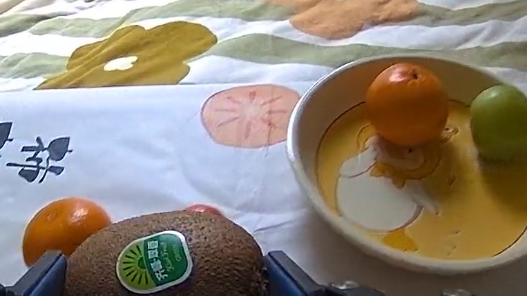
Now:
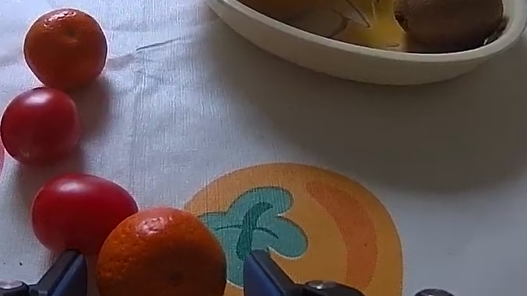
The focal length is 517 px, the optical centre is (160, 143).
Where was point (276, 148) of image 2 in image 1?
out of view
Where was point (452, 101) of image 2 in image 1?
[493, 282]
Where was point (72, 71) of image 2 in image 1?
hidden
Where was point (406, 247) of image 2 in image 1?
out of view
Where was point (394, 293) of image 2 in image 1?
out of view
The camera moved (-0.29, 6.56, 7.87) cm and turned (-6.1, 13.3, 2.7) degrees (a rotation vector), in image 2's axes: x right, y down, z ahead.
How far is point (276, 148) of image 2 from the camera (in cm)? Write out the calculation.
In image 1: out of view, so can't triangulate
Estimated depth ≈ 20.6 cm
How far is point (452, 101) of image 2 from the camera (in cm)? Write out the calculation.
In image 1: (493, 282)
Lens distortion: too large to triangulate
Estimated depth ≈ 21.9 cm
